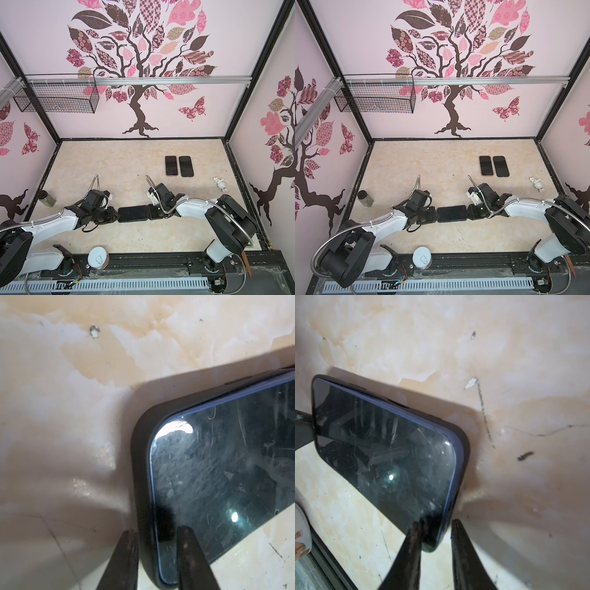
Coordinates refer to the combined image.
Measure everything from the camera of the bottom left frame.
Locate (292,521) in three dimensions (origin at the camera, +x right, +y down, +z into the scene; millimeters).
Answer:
(102, 50, 184)

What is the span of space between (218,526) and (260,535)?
0.066 metres

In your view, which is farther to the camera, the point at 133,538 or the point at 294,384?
the point at 294,384

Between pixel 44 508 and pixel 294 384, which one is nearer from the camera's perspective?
pixel 44 508

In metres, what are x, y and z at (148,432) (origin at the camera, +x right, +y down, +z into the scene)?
(0.000, -0.004, 0.085)

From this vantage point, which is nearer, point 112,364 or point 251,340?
point 112,364

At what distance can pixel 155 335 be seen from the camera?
89 millimetres

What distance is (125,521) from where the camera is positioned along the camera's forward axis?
0.105 metres

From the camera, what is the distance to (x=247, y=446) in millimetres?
109

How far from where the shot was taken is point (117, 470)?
9.6cm

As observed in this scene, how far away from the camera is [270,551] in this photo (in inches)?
6.94

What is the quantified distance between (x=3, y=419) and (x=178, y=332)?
0.066m

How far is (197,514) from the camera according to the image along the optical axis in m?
0.105

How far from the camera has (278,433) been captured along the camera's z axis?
119mm

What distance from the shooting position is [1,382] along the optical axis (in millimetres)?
69

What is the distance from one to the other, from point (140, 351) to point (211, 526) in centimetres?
7.4

